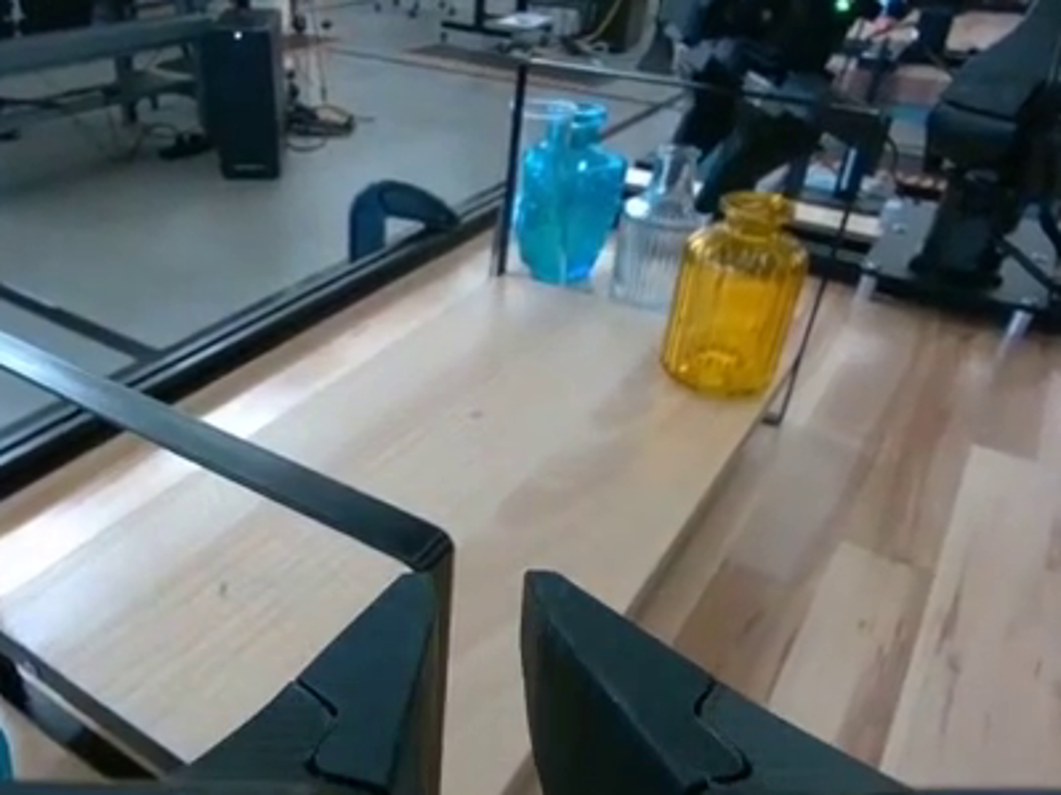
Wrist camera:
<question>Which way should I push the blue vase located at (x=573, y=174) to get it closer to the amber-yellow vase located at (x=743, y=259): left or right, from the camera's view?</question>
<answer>right</answer>
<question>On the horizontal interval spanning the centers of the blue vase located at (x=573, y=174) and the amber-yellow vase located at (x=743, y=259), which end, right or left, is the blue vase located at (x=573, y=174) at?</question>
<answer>left</answer>
